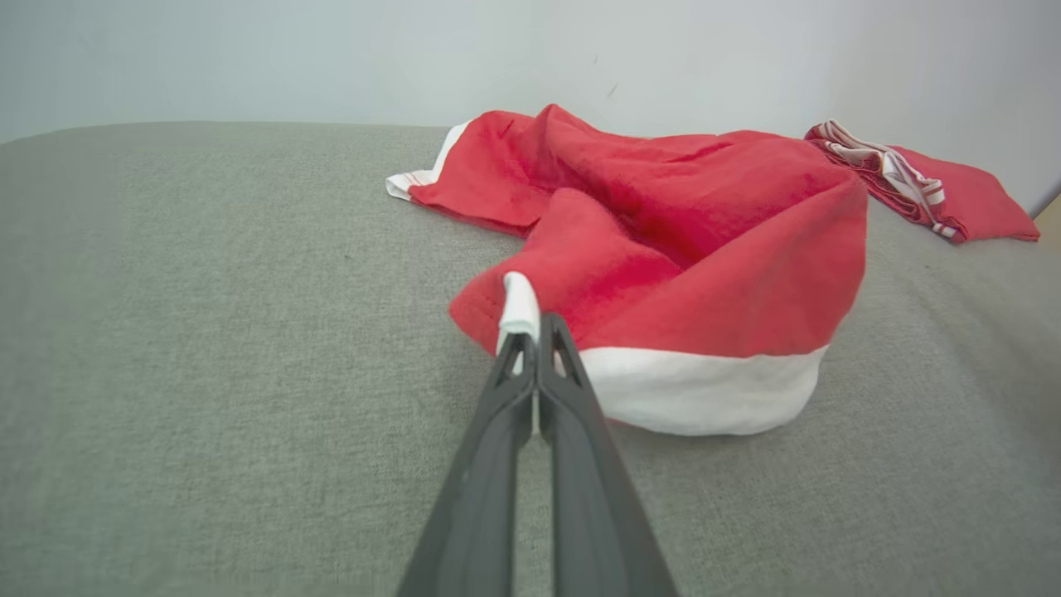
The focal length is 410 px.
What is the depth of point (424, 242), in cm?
22.3
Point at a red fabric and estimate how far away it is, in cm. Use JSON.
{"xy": [639, 212], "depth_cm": 20.4}
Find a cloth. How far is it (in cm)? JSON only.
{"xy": [889, 167], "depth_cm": 35.7}
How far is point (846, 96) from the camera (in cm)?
61.9
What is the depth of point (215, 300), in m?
0.176
